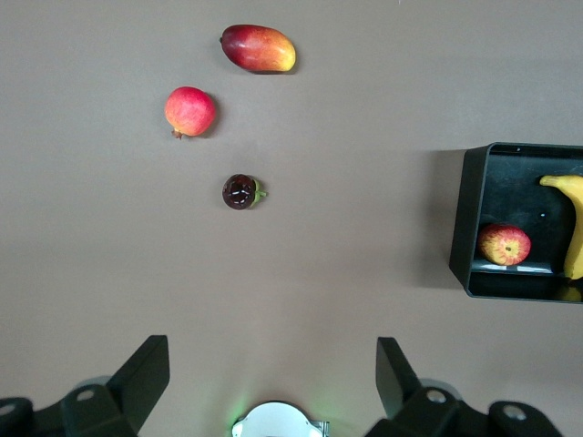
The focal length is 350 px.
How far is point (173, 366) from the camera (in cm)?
73.2
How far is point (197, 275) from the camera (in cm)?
68.8
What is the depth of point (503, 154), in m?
0.607
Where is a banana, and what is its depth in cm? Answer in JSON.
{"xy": [569, 184], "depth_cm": 58.6}
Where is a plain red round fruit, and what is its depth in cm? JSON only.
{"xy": [189, 109], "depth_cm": 56.5}
